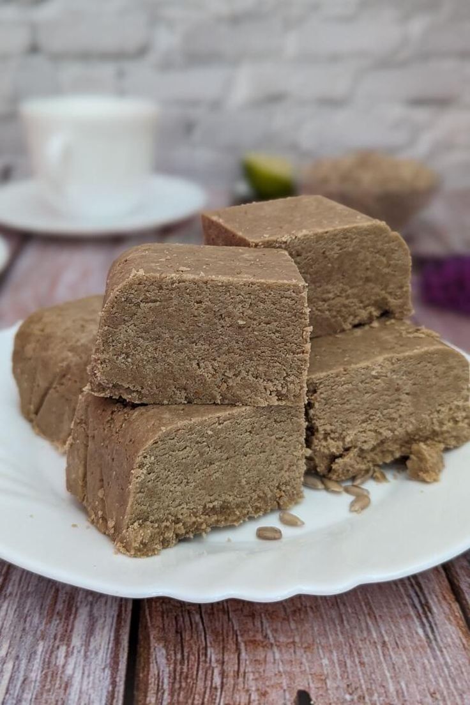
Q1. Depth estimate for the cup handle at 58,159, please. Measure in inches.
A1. The cup handle at 58,159 sits about 29.0 in away.

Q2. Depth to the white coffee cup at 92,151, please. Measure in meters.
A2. The camera is 0.738 m from the white coffee cup at 92,151.

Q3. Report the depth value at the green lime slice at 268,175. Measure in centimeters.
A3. 82.1 cm or so.

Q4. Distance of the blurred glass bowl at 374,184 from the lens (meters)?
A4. I'd estimate 0.757 m.

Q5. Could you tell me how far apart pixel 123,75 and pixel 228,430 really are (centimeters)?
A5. Roughly 46.3 cm in a straight line.

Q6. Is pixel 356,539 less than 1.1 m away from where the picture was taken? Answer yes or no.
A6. yes

